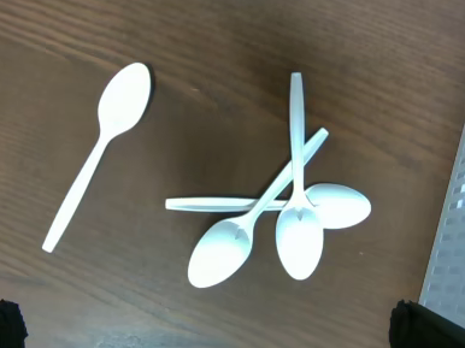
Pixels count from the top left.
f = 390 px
Query: Going left to right through the image, is the white handle at (70, 204) the first of the thin pale utensil handle at (316, 141) and the white handle at (70, 204) you would count?
A) yes B) no
Result: A
Query: If this photo were flipped vertically, top to bottom, would the thin pale utensil handle at (316, 141) be on the left or right side of the white handle at (70, 204)?
A) left B) right
Result: B
Query: If a banner gradually covered the image from the top down, which of the white handle at (70, 204) or the thin pale utensil handle at (316, 141) would be hidden first?
A) the thin pale utensil handle B) the white handle
Result: A
